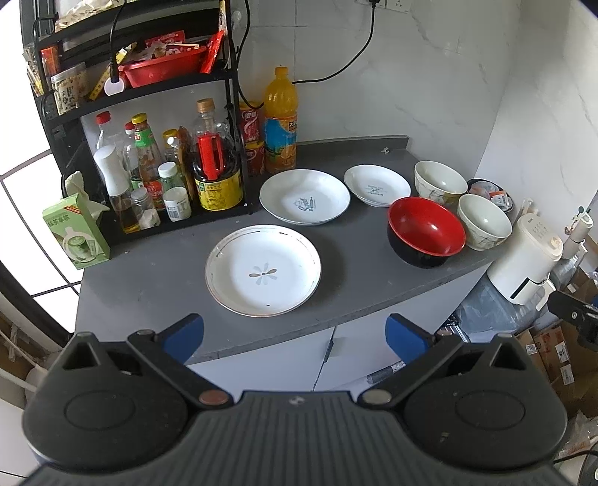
### As seen in the photo, which lies farther from the camera: the red-and-black bowl at (x=426, y=236) or the black rack at (x=150, y=88)? Answer in a sentence.
Of the red-and-black bowl at (x=426, y=236) and the black rack at (x=150, y=88), the one farther from the camera is the red-and-black bowl.

### The larger plate at (x=304, y=195) vs the grey counter at (x=157, y=276): is the first one nearer the camera? True or false?
false

### Now find how far the orange soda bottle at (x=280, y=119) is from the small plate at (x=377, y=185). Answer in a sentence.
The distance separating the small plate at (x=377, y=185) and the orange soda bottle at (x=280, y=119) is roughly 30.0 cm.

### I need to know which is nearer the camera, the small plate at (x=377, y=185) or the green tissue box at (x=76, y=233). Answer in a sentence.
Of the two, the small plate at (x=377, y=185) and the green tissue box at (x=76, y=233), the one nearest the camera is the green tissue box.

### Is the flower-print plate at (x=263, y=270) nearer the camera than the orange soda bottle at (x=280, y=119), or is it the reverse? Answer in a sentence.
Out of the flower-print plate at (x=263, y=270) and the orange soda bottle at (x=280, y=119), closest to the camera is the flower-print plate.

### Quick one: point (x=333, y=247) nearer the lens than point (x=363, y=366)? True or false?
true

### What is the distance between the camera and point (x=197, y=246)? Answer in a sentence.
Seen from the camera, point (x=197, y=246) lies at a depth of 54.2 cm.

### What distance is point (x=202, y=286) from the camera at? Tell me briefly.
The photo places point (x=202, y=286) at a depth of 47.9 cm.

